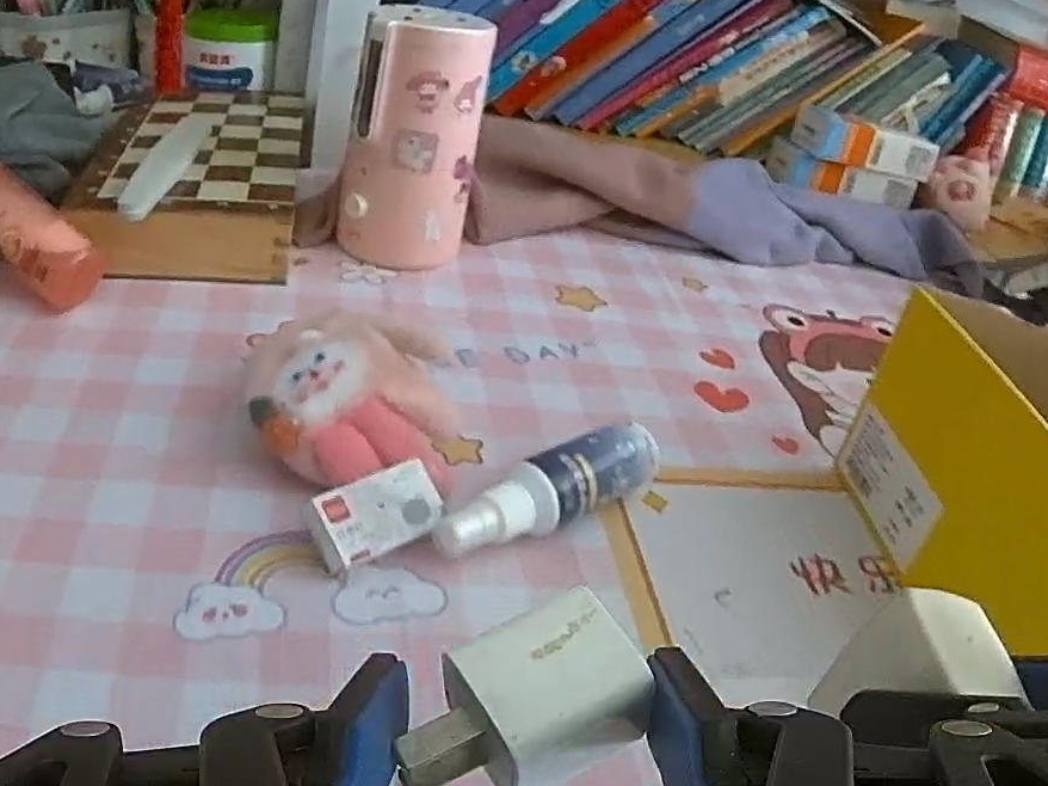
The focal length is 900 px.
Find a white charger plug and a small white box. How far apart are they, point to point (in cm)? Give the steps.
White charger plug: at (552, 689), depth ~ 13.0 cm
Small white box: at (393, 507), depth ~ 35.1 cm
Gap across the image ~ 6.0 cm
Depth gap = 35.1 - 13.0 = 22.1 cm
Straight-line distance = sqrt(gap across the image**2 + depth gap**2) = sqrt(6.0**2 + 22.1**2) = 22.9 cm
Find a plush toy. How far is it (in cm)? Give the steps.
Position in the image: (339, 388)
Edges: (246, 394), (448, 405)
Apparent size = sqrt((448 - 246)**2 + (405 - 394)**2) = 202 px
Physical size ~ 8.9 cm
Distance from the camera = focal length * physical size / apparent size = 900 * 8.9 / 202 = 39.7 cm
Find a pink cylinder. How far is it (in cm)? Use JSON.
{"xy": [425, 59], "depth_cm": 48.2}
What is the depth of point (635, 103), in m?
0.770
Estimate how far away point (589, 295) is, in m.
0.590
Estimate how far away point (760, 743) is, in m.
0.103
